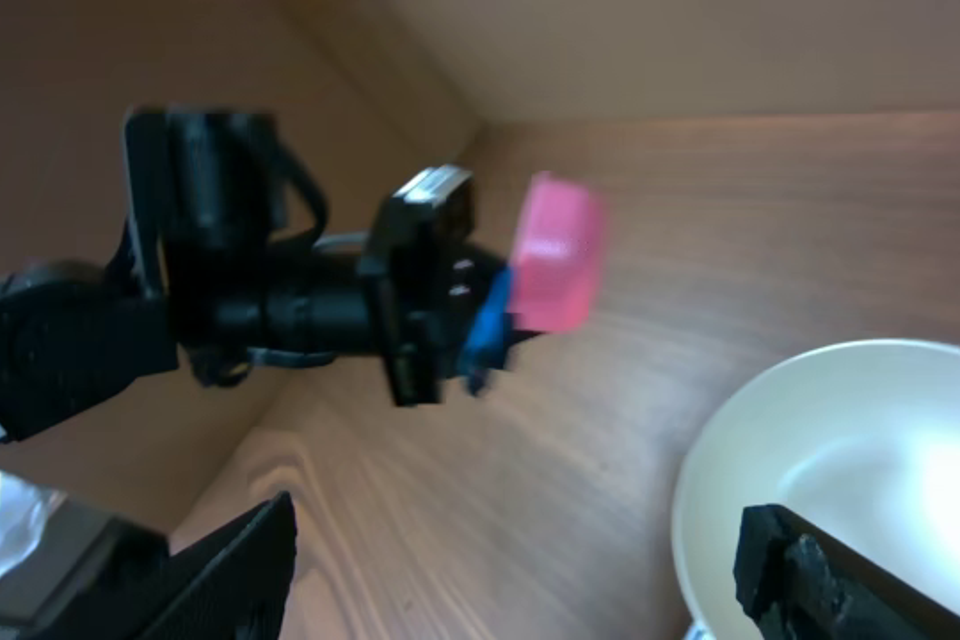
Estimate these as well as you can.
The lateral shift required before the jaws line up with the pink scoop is 0.5 inches right.
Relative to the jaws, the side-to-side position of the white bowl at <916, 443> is 7.5 inches right.
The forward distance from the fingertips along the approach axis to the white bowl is 6.2 inches.
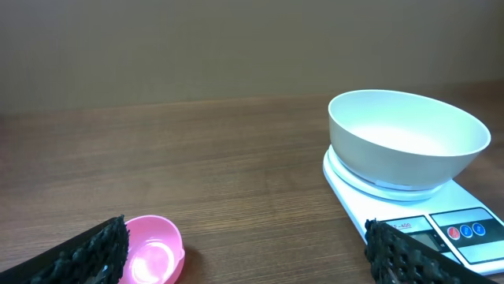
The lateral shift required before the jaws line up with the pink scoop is 3.7 inches left.
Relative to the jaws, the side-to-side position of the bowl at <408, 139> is 8.6 inches right.
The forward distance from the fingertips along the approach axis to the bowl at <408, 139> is 9.9 inches.
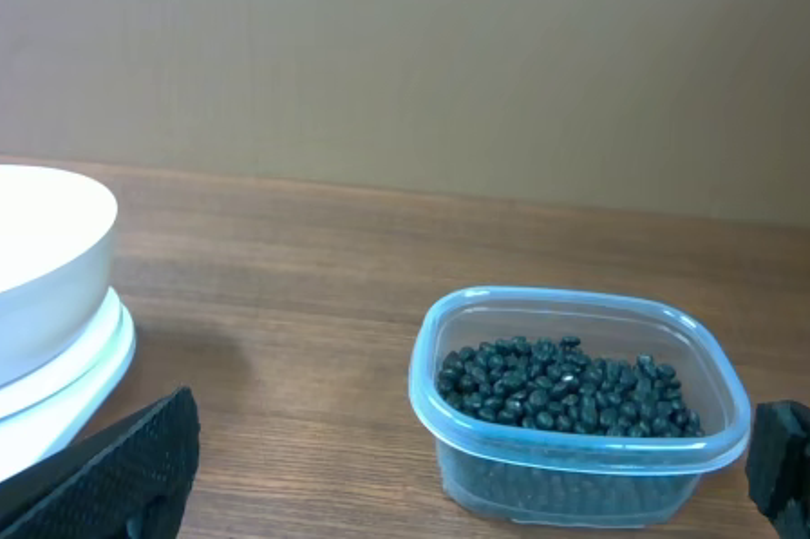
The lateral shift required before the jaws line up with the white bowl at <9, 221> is 11.5 inches left.
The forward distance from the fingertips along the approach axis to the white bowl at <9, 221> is 9.7 inches.
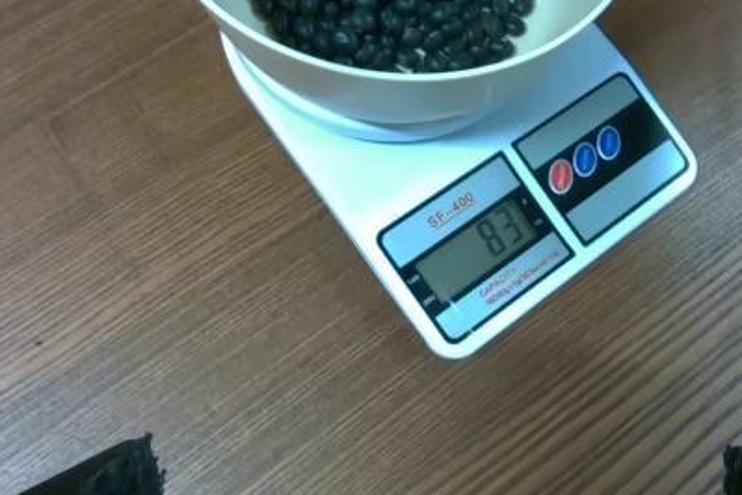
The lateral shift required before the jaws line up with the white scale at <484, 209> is 0.5 inches right.
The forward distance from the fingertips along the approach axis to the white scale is 6.7 inches.
